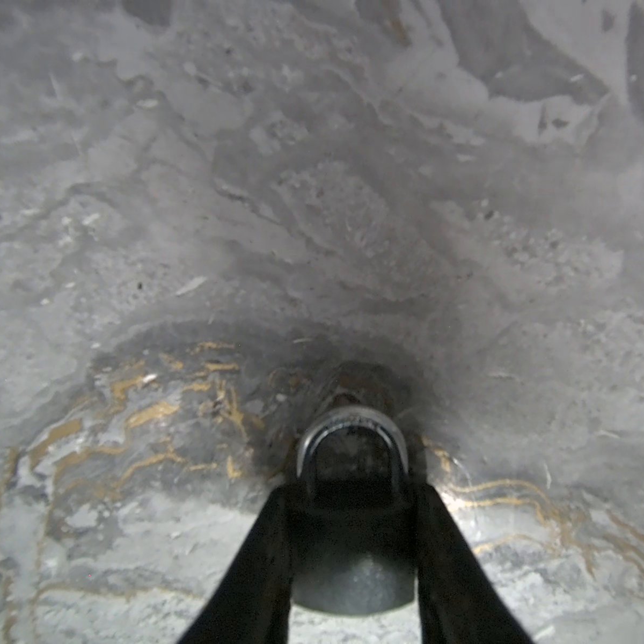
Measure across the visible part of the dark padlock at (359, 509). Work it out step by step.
Real size ~ 2.9 cm
Opposite edges: (291, 511), (414, 509)
Size in pixels = sqrt((414 - 291)**2 + (511 - 509)**2) = 123 px
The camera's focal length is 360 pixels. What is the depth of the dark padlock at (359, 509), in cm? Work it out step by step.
Depth = focal length * real size / size in pixels = 360 * 2.9 / 123 = 8.5 cm
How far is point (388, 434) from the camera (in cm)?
9.1
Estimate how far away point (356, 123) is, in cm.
7.8
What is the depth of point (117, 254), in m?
0.08
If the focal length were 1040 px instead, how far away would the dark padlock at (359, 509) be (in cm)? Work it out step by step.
Depth = focal length * real size / size in pixels = 1040 * 2.9 / 123 = 24.5 cm
